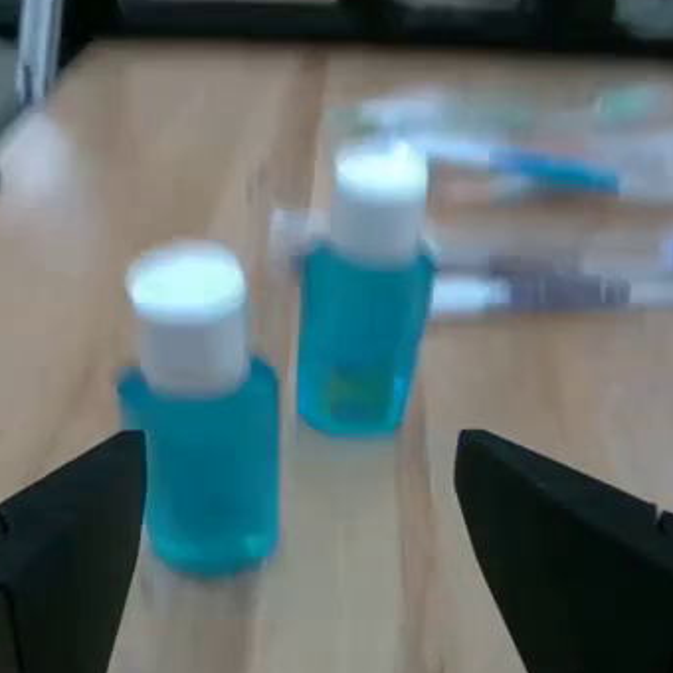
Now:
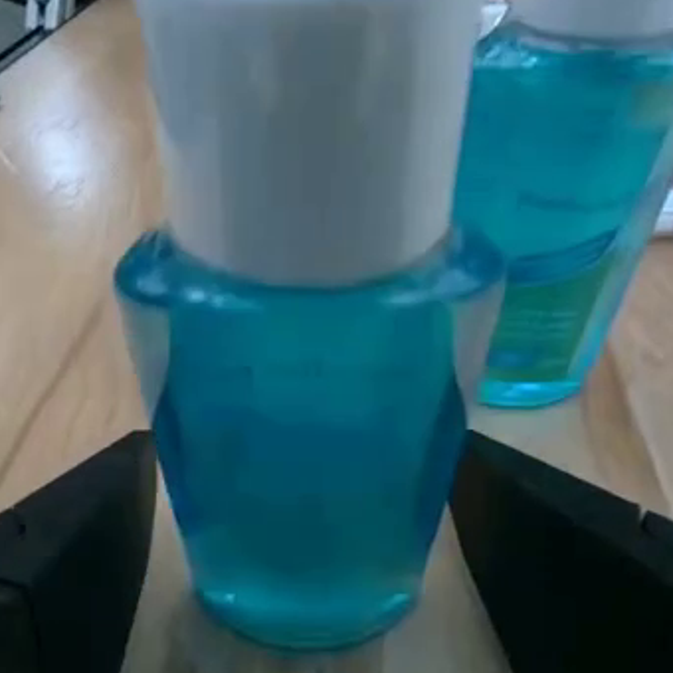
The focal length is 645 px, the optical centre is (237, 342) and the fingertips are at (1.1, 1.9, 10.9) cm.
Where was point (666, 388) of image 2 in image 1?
[449, 426]
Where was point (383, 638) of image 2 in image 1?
[259, 566]
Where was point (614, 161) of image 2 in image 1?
[385, 316]
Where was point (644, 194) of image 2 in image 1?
[405, 332]
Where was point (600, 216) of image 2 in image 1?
[382, 341]
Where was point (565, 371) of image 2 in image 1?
[382, 418]
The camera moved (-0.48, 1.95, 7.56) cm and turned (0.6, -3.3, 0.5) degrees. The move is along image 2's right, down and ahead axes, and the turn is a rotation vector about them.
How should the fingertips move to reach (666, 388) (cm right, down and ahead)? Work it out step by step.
Same point in image 1: (449, 426)
Lens distortion: small
Corrected for the turn = (449, 426) rotated by (-0.6, 3.3, -0.5) degrees = (492, 433)
Disparity in x = 492 − 666 = -174 px
Pixels from centre = 492 − 237 = 255 px
Depth = (focal length × move right − pixels from centre × move ahead) / disparity = (645 × (-0.48) − 255 × 7.56) / (-174) = (-309.6 − 1927.8) / (-174) = -2237.4 / (-174) = 12.9 cm
Right of the camera = (x − centre x) × depth / focal length = (666 − 237) × 12.9 / 645 = 8.6 cm
Down from the camera = (y − centre y) × depth / focal length = (388 − 342) × 12.9 / 645 = 0.9 cm
Offset = (right, down, depth) − fingertips = (8.6, 0.9, 12.9) − (1.1, 1.9, 10.9) = (7.5, -1.0, 2.0) cm
Between the fingers? no
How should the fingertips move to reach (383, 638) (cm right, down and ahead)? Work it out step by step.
Same point in image 1: (259, 566)
Lens distortion: small
Corrected for the turn = (259, 566) rotated by (-0.6, 3.3, -0.5) degrees = (298, 574)
Disparity in x = 298 − 383 = -85 px
Pixels from centre = 298 − 237 = 61 px
Depth = (focal length × move right − pixels from centre × move ahead) / disparity = (645 × (-0.48) − 61 × 7.56) / (-85) = (-309.6 − 461.16) / (-85) = -770.76 / (-85) = 9.1 cm
Right of the camera = (x − centre x) × depth / focal length = (383 − 237) × 9.1 / 645 = 2.1 cm
Down from the camera = (y − centre y) × depth / focal length = (638 − 342) × 9.1 / 645 = 4.2 cm
Offset = (right, down, depth) − fingertips = (2.1, 4.2, 9.1) − (1.1, 1.9, 10.9) = (1.0, 2.3, -1.8) cm
Between the fingers? maybe
